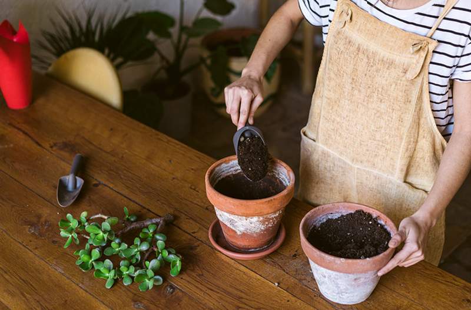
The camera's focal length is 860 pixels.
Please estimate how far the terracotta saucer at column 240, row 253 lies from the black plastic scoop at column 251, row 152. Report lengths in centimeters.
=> 20.1 centimeters.
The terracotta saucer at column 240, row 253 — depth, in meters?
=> 1.695 meters.
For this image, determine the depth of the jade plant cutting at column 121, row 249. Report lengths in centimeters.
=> 166.7 centimeters.
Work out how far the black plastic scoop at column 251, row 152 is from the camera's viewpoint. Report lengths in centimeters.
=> 170.6 centimeters.
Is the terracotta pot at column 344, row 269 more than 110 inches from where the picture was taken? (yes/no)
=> No.
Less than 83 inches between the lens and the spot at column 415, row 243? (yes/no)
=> Yes.
